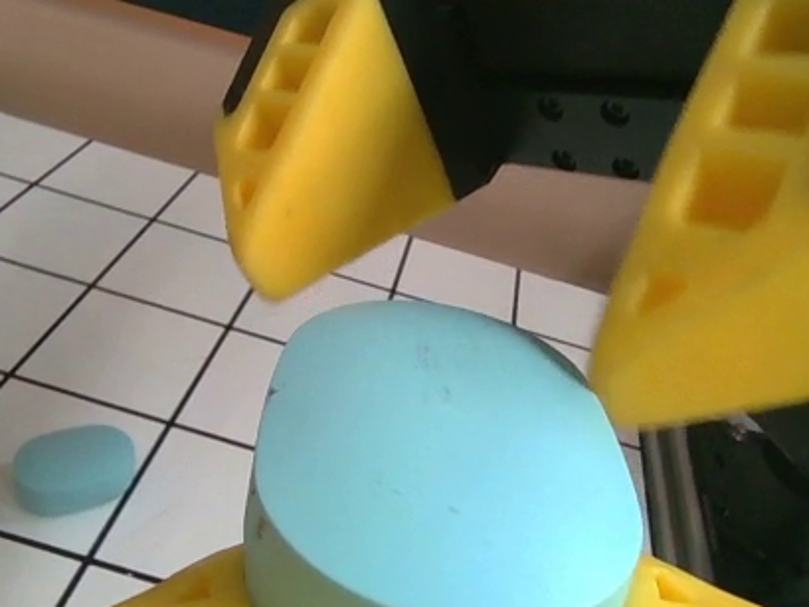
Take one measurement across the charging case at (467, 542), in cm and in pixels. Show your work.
Real span ≈ 3.7 cm
Opposite edges: (248, 505), (634, 570)
Span in pixels = √((634 − 248)² + (570 − 505)²) = 391 px
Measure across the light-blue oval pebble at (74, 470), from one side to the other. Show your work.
Real span ≈ 4.6 cm
Opposite edges: (64, 429), (84, 511)
Span in pixels = √((84 − 64)² + (511 − 429)²) = 84 px
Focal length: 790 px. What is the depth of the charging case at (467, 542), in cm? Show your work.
Distance = focal length × real span ÷ span in pixels = 790 × 3.7 ÷ 391 = 7.5 cm
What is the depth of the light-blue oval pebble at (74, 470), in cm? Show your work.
Distance = focal length × real span ÷ span in pixels = 790 × 4.6 ÷ 84 = 43.3 cm
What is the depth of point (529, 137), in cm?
18.7
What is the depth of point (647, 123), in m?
0.163
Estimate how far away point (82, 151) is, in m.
0.680
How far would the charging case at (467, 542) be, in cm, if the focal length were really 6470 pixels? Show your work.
Distance = focal length × real span ÷ span in pixels = 6470 × 3.7 ÷ 391 = 61.2 cm
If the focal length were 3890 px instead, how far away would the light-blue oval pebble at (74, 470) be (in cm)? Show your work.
Distance = focal length × real span ÷ span in pixels = 3890 × 4.6 ÷ 84 = 213.0 cm
